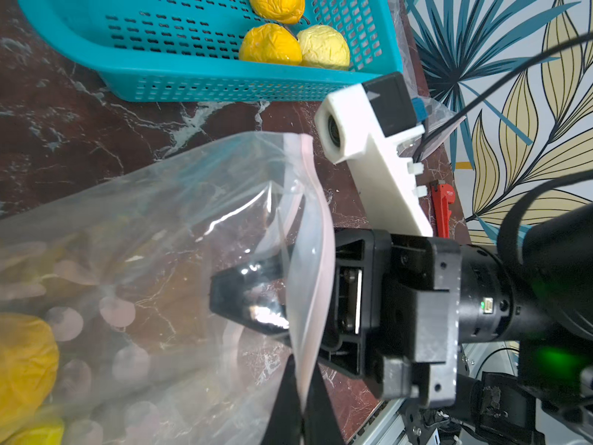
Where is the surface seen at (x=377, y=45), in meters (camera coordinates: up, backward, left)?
(0.223, -0.331, -0.109)

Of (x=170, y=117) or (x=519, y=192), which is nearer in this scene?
(x=170, y=117)

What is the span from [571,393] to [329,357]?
0.460ft

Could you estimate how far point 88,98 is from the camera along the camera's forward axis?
0.227m

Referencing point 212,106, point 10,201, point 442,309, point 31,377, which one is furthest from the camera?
point 212,106

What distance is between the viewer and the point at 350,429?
330 mm

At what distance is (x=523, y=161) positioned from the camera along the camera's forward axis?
50.3cm

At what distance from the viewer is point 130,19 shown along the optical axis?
0.823 feet

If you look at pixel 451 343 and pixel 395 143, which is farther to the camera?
pixel 395 143

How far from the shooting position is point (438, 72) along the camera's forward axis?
0.586 m

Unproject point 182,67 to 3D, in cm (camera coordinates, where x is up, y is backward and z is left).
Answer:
(9.8, -16.9, 7.7)

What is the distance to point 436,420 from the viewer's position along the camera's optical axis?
15.84 inches

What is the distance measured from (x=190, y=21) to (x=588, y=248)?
0.381 m

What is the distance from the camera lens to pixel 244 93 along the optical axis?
0.903ft

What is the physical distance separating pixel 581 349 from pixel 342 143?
0.564ft

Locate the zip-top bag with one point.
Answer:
(161, 216)

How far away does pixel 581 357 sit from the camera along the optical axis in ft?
0.444

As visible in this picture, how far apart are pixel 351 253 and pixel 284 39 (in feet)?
0.817
